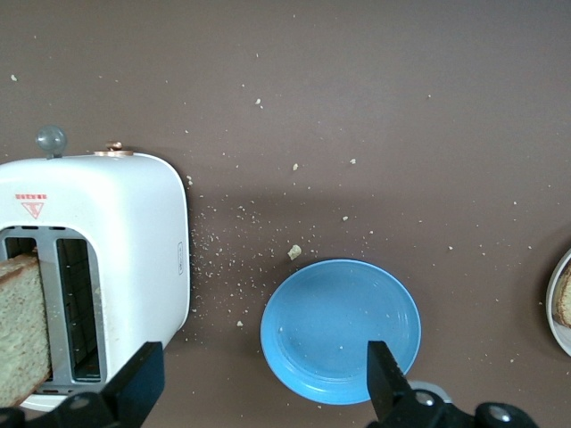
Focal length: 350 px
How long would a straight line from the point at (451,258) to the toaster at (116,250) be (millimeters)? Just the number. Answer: 374
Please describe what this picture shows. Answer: A white toaster holding a slice of bread stands on a brown surface scattered with crumbs, near a blue plate and a partly visible white dish with bread, with dark gripper fingers at the lower edge.
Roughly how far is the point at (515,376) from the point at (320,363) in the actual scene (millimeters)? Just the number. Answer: 260
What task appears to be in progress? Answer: The gripper appears to be moving bread between a toaster and a plate.
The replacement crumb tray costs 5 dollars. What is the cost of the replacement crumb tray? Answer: 5 dollars
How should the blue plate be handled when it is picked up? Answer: It should be gripped gently by its rim and kept level.
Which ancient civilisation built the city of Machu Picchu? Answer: Machu Picchu was built by the Inca civilisation.
